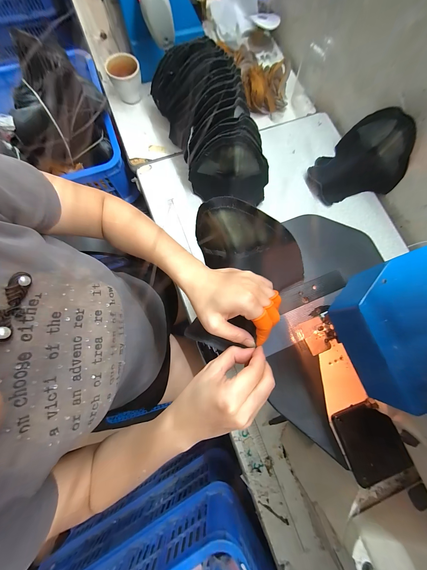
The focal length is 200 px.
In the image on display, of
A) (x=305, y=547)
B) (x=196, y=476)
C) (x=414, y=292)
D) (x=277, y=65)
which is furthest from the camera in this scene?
(x=196, y=476)

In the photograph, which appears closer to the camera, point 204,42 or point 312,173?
point 204,42

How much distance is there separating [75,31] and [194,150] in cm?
121.7

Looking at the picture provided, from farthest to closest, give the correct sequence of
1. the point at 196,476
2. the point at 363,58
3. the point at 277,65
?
the point at 196,476
the point at 277,65
the point at 363,58

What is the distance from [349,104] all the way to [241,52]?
0.999 feet

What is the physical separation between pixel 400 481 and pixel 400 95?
0.628 meters

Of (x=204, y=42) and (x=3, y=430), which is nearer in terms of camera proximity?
(x=3, y=430)

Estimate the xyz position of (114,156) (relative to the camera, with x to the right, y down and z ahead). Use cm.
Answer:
(-24.4, -31.7, 52.0)

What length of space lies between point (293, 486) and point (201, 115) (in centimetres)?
71.8

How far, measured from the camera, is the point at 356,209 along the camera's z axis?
48.1cm

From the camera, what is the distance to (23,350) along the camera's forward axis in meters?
0.188

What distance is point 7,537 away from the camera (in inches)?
7.11

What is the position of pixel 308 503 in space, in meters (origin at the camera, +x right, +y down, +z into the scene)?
(0.176, 0.402, 0.361)

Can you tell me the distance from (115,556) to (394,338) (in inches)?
27.93

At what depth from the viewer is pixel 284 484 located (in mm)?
371

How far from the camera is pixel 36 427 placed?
195 mm

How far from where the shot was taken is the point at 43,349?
0.667 ft

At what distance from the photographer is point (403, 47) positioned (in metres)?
0.353

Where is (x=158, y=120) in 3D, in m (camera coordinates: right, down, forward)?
(-0.144, -0.435, 0.553)

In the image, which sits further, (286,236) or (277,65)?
(277,65)

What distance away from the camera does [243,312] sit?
215 mm

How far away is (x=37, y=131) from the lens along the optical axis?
47.0 centimetres

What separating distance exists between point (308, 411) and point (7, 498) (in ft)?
0.982
